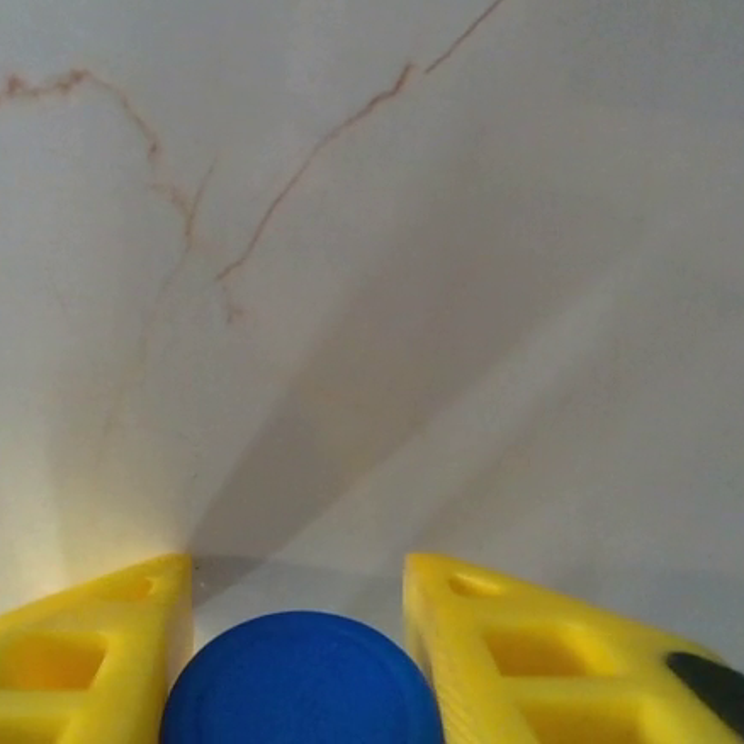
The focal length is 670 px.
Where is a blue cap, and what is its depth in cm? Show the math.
Pixel: (308, 676)
Opposite edges: (180, 677), (422, 677)
Size in pixels = 422 - 180 = 242 px
Physical size: about 2.5 cm
Distance = focal length * physical size / size in pixels = 670 * 2.5 / 242 = 6.9 cm
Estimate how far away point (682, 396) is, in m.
0.096
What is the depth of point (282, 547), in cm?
9.2
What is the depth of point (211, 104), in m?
0.068
